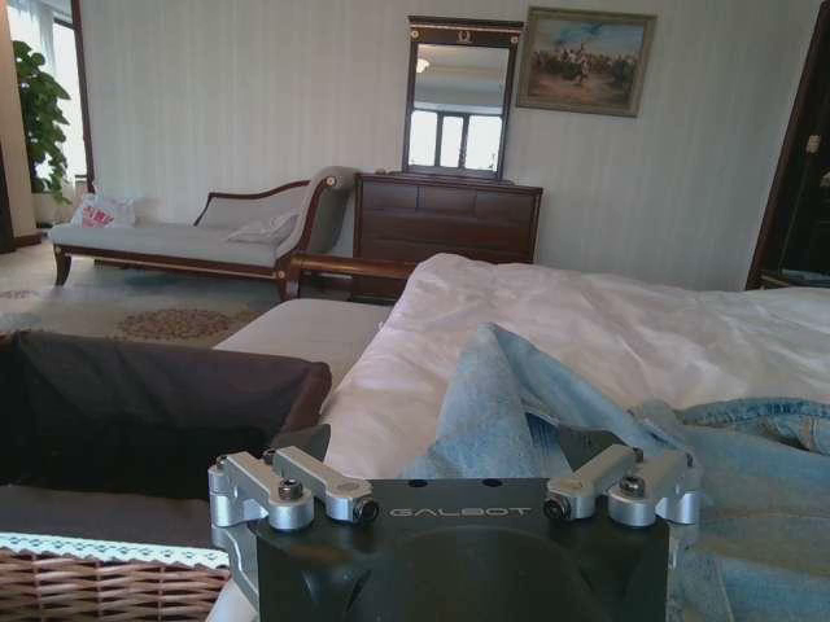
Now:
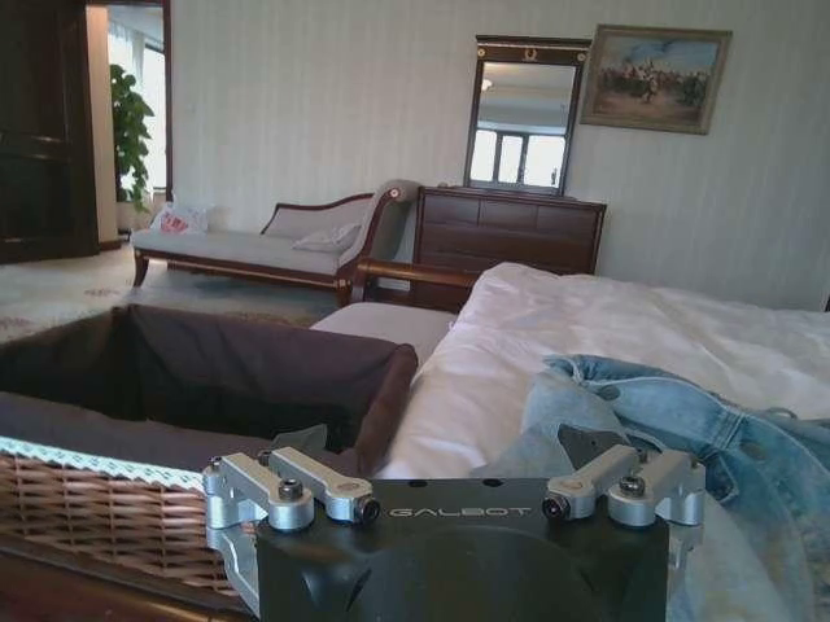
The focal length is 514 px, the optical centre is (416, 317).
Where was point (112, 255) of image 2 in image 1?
[30, 252]
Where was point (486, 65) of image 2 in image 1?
[421, 47]
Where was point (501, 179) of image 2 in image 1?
[440, 162]
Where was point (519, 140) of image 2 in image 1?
[459, 120]
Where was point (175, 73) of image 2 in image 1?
[89, 51]
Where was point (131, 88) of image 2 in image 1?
[40, 68]
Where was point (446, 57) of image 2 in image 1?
[379, 38]
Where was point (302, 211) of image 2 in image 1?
[237, 200]
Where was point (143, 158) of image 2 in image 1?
[60, 145]
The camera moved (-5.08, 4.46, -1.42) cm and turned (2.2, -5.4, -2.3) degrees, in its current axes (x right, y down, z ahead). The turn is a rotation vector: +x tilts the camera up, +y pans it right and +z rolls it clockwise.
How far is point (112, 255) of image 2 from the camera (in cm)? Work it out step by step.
Match in image 1: (30, 252)
Lens distortion: small
Corrected for the turn = (30, 252) rotated by (-2.2, 5.4, 2.3) degrees = (105, 262)
Disparity in x = 105 - 112 = -7 px, too small to triangulate
Depth: about 436.1 cm
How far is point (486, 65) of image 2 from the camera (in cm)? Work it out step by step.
Match in image 1: (421, 47)
Lens distortion: small
Corrected for the turn = (421, 47) rotated by (-2.2, 5.4, 2.3) degrees = (479, 71)
Disparity in x = 479 - 486 = -7 px, too small to triangulate
Depth: about 343.1 cm
